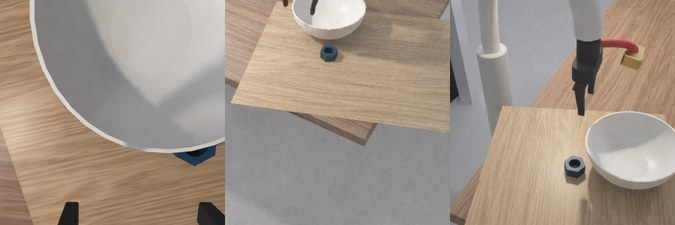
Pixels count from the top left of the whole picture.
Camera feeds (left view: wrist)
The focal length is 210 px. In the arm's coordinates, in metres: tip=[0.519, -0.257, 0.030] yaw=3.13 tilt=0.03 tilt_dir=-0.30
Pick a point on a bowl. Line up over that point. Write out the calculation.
Bowl: pixel (146, 68)
Where the gripper would land: (117, 138)
Gap right in the picture ~ 0.026 m
Gap up in the picture ~ 0.074 m
Picture right, in the arm's axes = (cos(yaw), sin(yaw)) = (cos(3.13), sin(3.13)) = (-1.000, 0.012)
Picture up, in the arm's axes = (-sin(yaw), cos(yaw)) = (-0.012, -1.000)
Move = gap right * picture right + gap up * picture up = 0.026 * (-1.000, 0.012) + 0.074 * (-0.012, -1.000) = (-0.027, -0.074) m
Goal = tip + move = (0.519, -0.257) + (-0.027, -0.074) = (0.492, -0.331) m
Distance to move = sqrt((-0.027)**2 + (-0.074)**2) = 0.079 m
Lined up already (within 0.02 m)? 0.079 >= 0.02, so no
